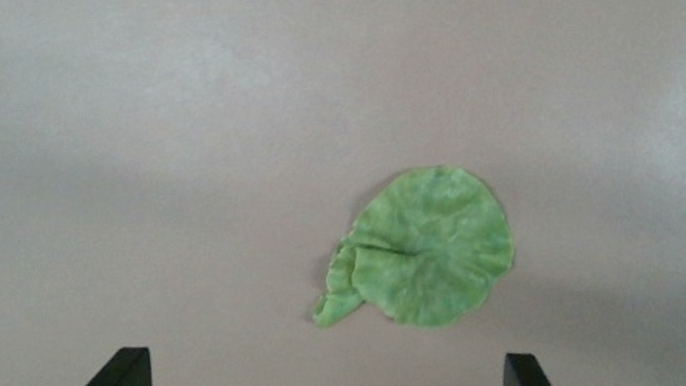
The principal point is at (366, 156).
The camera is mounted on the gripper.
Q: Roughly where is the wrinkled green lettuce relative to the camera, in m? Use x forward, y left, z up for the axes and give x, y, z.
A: 0.414, -0.041, -0.067
